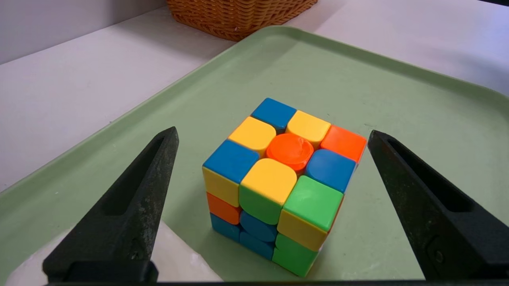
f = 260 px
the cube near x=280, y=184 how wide 0.054 m wide.
